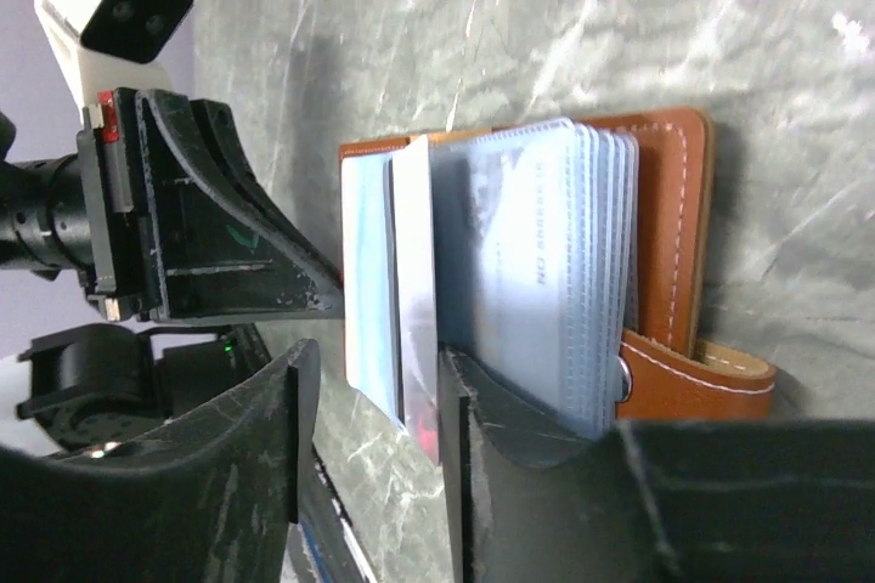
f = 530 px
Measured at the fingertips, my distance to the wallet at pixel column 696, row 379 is 83 millimeters.
